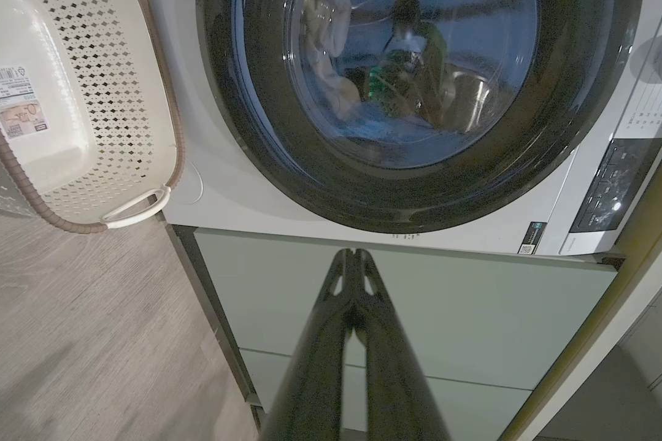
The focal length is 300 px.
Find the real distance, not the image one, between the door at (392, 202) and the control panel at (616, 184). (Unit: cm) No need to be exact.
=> ~32 cm
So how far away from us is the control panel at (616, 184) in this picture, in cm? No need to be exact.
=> ~41 cm
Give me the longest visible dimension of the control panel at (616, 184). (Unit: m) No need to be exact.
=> ~0.15 m
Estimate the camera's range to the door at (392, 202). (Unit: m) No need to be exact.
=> ~0.44 m
